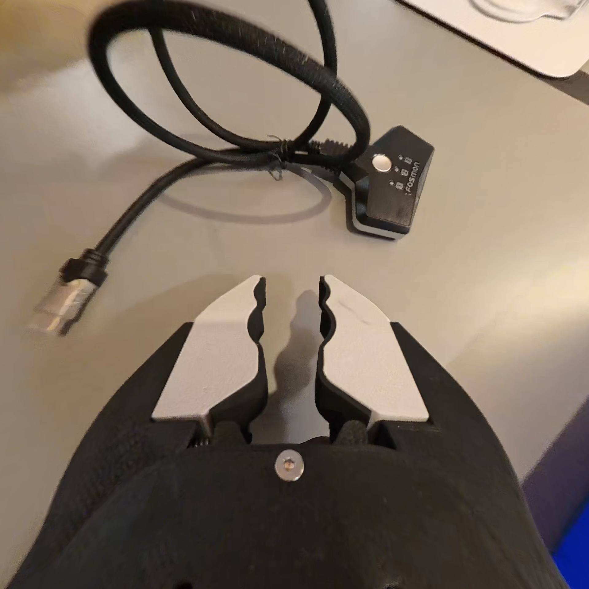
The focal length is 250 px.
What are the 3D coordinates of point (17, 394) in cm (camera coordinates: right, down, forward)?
(-16.5, 6.0, 14.8)

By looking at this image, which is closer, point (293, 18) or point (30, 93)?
point (30, 93)

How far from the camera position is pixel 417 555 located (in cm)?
3.9

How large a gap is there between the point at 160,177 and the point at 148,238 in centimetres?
5.0

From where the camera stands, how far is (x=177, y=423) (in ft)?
0.202

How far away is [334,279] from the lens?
121 millimetres

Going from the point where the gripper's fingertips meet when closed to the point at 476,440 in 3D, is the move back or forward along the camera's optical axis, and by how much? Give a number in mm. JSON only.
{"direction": "back", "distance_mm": 87}

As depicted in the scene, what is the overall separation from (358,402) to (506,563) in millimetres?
34

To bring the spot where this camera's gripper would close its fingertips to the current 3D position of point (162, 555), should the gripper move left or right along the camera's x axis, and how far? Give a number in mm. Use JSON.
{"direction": "left", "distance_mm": 20}

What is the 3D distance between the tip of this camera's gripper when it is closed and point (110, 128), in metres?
0.223

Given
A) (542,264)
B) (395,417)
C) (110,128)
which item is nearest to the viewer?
(395,417)

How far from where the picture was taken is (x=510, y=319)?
17.0 cm

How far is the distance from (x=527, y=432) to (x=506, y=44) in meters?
0.378

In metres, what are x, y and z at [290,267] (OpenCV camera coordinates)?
(-0.003, -0.019, 0.179)

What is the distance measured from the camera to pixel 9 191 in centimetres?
19.3

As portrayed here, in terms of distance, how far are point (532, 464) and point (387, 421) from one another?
153mm

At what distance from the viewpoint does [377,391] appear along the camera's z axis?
68mm

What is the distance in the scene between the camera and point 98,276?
6.49 inches

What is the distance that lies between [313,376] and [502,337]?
0.130 m

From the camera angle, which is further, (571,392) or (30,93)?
(30,93)

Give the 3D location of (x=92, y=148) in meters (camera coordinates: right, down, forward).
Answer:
(-0.171, -0.124, 0.209)

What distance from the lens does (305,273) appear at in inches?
7.01

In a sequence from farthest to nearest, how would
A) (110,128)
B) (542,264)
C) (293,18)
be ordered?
1. (293,18)
2. (110,128)
3. (542,264)

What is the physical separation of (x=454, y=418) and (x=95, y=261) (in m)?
0.207

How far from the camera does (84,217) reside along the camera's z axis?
18.8 centimetres

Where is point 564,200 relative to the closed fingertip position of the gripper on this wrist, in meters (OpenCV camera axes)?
(0.224, -0.069, 0.060)

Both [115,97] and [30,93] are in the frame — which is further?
[30,93]
